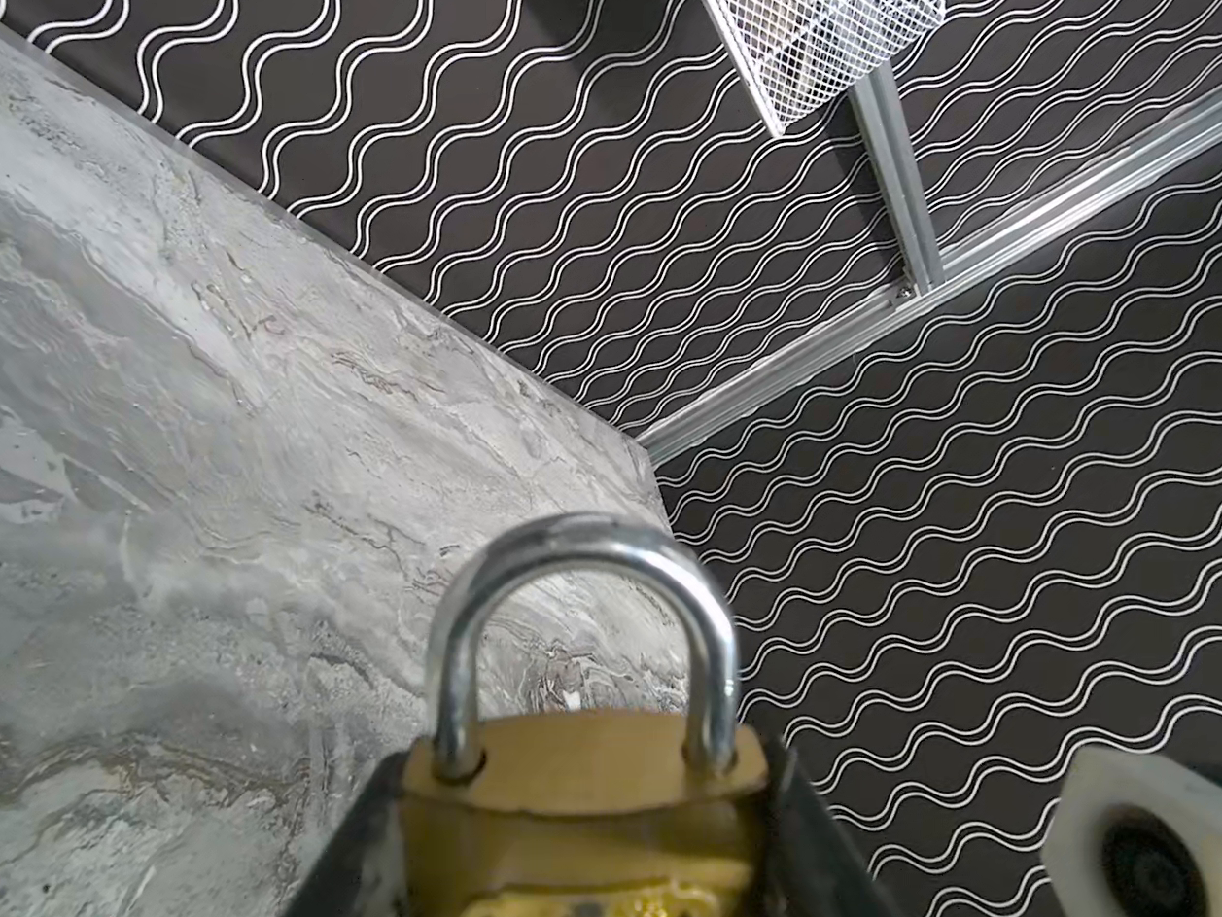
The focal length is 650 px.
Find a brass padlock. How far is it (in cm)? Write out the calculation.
Pixel: (582, 821)
Opposite edges: (403, 778), (767, 778)
Apparent size = 767 − 403 = 364 px
Physical size ≈ 4.4 cm
Depth = focal length × physical size ÷ apparent size = 650 × 4.4 ÷ 364 = 7.9 cm
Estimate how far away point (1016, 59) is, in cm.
58.4
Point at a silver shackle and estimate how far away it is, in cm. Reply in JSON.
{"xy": [563, 542], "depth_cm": 7.5}
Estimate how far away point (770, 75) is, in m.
0.369
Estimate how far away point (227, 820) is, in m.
0.261
